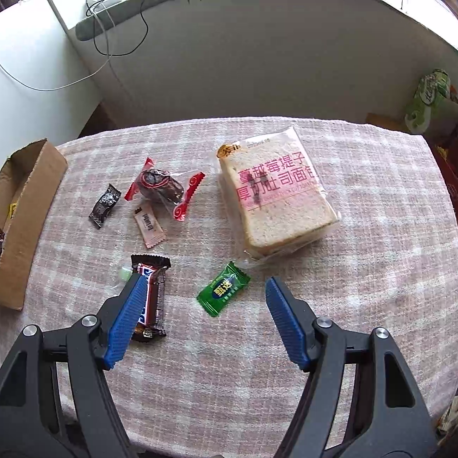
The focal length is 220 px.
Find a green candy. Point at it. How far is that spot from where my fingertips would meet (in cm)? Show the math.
Where the fingertips would meet: at (205, 283), depth ≈ 12.9 cm
Green candy: at (223, 290), depth ≈ 18.0 cm
Forward = object depth - fingertip depth = 18.0 - 12.9 = 5.1 cm
Right of the fingertips ≈ 1.6 cm
Down from the fingertips ≈ 2.1 cm
Total distance = sqrt(forward^2 + right^2 + down^2) = sqrt(5.1^2 + 1.6^2 + 2.1^2) = 5.7 cm
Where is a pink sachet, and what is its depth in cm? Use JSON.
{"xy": [149, 227], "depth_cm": 21.8}
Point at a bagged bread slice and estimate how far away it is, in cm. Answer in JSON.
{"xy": [273, 197], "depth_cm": 17.1}
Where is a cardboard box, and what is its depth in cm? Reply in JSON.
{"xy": [37, 197], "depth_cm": 24.4}
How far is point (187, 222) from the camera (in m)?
0.217
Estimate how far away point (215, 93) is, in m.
0.593
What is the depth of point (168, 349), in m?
0.168
